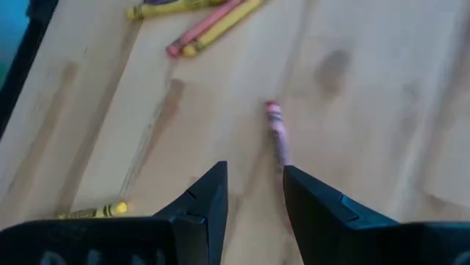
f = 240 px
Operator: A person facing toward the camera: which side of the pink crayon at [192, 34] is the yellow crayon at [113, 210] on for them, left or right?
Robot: Right
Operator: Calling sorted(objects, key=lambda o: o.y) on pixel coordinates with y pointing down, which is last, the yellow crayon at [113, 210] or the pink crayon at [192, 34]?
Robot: The yellow crayon
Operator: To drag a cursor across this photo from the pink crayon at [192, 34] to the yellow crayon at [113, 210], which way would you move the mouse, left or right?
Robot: Left
